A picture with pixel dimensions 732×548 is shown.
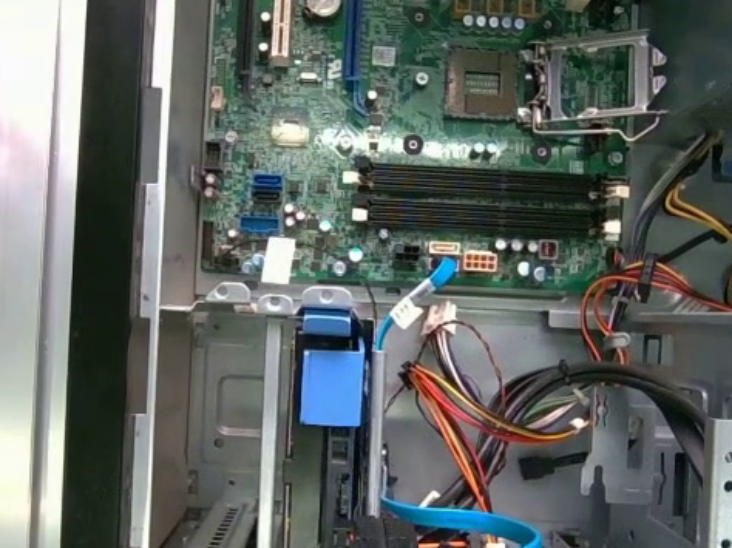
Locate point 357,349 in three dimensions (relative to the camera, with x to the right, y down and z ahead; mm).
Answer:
(-3, 27, 219)

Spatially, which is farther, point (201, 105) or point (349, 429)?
point (201, 105)

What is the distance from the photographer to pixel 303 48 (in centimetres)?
36.3

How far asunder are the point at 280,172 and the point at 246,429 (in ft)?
0.51

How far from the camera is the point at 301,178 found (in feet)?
1.17

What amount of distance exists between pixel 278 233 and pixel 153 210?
6.01 inches

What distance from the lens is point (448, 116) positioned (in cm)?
36.4

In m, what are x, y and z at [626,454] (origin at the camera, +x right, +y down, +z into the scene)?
(0.134, 0.094, 0.314)

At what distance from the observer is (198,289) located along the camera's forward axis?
0.35 m

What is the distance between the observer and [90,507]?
0.19 m

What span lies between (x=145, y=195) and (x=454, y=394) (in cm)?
17.4

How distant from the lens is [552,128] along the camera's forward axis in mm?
366

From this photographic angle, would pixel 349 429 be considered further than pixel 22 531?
No

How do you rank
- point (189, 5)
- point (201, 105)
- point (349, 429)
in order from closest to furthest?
point (349, 429)
point (189, 5)
point (201, 105)

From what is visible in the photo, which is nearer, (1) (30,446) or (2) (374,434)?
(2) (374,434)

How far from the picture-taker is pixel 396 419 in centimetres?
36.5

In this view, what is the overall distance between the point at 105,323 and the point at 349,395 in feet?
0.28

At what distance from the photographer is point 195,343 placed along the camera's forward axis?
36.2 cm

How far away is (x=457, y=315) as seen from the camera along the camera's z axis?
36.6cm

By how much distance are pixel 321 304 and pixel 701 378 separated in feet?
0.61

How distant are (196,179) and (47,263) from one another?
0.11 metres

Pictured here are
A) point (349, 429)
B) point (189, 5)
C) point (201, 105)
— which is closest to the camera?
point (349, 429)

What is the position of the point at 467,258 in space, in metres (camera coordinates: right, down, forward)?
(0.057, -0.008, 0.350)
